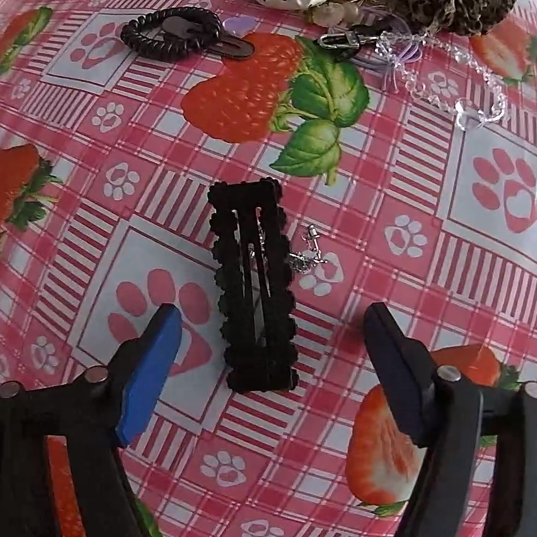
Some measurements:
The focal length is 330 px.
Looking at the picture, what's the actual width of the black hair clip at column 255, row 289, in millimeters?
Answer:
Somewhere near 27 mm.
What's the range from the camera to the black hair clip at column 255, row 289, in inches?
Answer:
Looks like 4.7 in.
